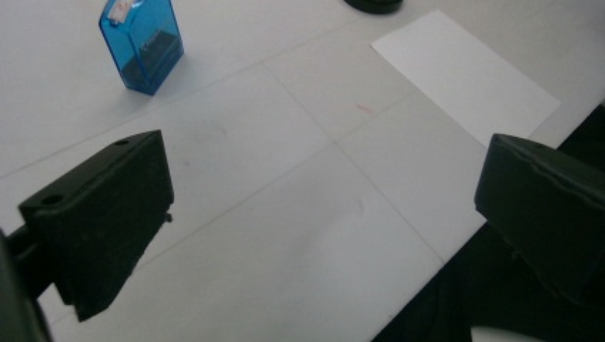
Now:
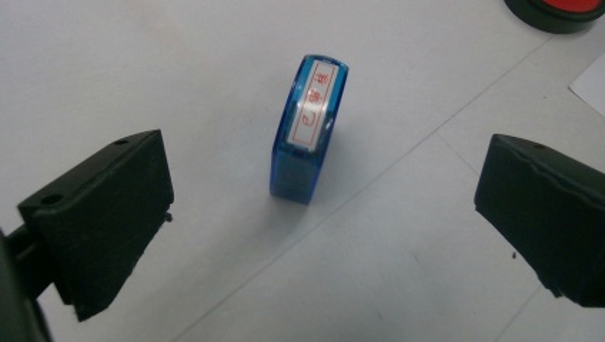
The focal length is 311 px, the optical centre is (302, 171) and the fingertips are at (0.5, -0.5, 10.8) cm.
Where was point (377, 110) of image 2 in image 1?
[221, 47]
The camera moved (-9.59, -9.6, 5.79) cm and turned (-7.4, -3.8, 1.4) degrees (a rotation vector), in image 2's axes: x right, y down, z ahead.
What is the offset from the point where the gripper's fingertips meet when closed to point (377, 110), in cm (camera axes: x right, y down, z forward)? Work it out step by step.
In image 1: (221, 47)
Lens distortion: small
Without the rotation = (221, 47) rotated by (7.4, 3.8, -1.4) degrees = (235, 2)
Shift in x = 235 - 377 = -142 px
Pixels from centre = 235 - 302 = -67 px
Depth = (focal length * move right - pixels from centre * move ahead) / shift = (311 * (-9.59) - (-67) * 5.79) / (-142) = (-2982.49 - (-387.93)) / (-142) = -2594.56 / (-142) = 18.3 cm
Right of the camera = (x - centre x) * depth / focal length = (377 - 302) * 18.3 / 311 = 4.4 cm
Down from the camera = (y - centre y) * depth / focal length = (110 - 171) * 18.3 / 311 = -3.6 cm
From the fingertips = (right, down, depth) - fingertips = (4.4, -3.6, 18.3) - (0.5, -0.5, 10.8) = (3.9, -3.1, 7.5) cm
Between the fingers? no
